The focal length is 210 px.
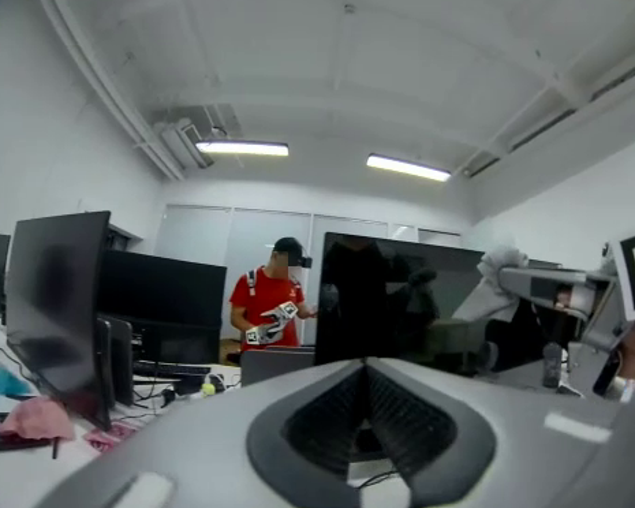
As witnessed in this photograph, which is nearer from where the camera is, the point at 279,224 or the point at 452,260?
the point at 452,260

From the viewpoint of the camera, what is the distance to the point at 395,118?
2.265 metres

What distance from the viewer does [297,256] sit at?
129.6 cm

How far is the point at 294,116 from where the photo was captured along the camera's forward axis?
2.788 meters

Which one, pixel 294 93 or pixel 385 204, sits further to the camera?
pixel 385 204

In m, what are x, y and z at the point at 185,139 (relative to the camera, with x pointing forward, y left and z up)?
(2.530, 1.898, 1.571)

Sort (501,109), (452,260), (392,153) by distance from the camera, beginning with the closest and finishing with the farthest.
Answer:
(452,260), (501,109), (392,153)

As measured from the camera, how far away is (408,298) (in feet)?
0.971

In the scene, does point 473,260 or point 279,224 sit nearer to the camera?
point 473,260

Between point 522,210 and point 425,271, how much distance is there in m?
3.233

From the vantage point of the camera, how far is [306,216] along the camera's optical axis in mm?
3008

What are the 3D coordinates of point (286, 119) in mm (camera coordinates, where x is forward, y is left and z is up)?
(2852, 533, 2025)

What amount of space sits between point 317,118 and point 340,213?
148.1cm

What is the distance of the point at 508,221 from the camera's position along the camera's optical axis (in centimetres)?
225.2

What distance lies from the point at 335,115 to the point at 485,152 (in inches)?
101.98

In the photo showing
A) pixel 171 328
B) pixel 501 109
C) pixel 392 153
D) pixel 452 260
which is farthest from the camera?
pixel 392 153

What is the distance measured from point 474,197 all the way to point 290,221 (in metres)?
3.403

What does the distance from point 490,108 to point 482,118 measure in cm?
20.1

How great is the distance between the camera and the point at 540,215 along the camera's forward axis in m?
1.705

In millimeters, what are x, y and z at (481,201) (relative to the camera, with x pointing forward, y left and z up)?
(2932, -2911, 998)

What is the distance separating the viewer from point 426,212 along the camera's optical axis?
3.081 meters

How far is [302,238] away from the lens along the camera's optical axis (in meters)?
2.932

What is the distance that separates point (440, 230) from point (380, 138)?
1814mm
